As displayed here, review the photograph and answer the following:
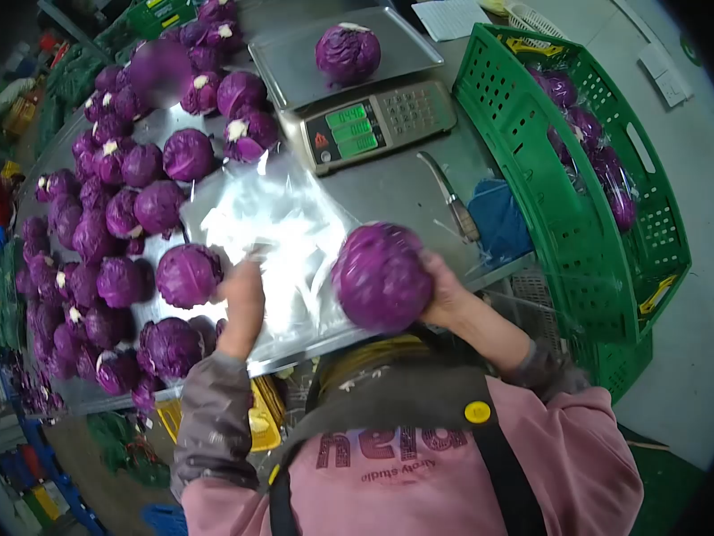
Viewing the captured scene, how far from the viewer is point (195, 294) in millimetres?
399

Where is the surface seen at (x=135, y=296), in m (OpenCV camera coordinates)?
(-0.514, 0.063, 0.482)

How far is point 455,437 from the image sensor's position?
187 mm

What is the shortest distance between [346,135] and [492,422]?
0.480 m

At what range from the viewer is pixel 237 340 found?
0.310 meters

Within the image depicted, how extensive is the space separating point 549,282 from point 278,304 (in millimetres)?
526

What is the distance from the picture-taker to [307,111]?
1.404 feet

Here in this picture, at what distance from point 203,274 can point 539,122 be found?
24.42 inches

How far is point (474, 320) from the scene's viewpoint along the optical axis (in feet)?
0.972

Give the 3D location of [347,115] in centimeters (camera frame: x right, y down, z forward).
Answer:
(-1.3, -27.8, 44.3)

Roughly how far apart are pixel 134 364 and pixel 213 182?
461mm

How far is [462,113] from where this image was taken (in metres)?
0.527

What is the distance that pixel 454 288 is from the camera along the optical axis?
27.5 centimetres

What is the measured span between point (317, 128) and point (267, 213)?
18.2 centimetres

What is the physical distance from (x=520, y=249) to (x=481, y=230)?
3.57 inches

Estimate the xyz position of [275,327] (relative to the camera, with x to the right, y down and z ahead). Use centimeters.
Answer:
(-14.8, 10.8, 47.5)

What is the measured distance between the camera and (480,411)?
0.662 ft

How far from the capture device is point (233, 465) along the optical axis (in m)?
0.244
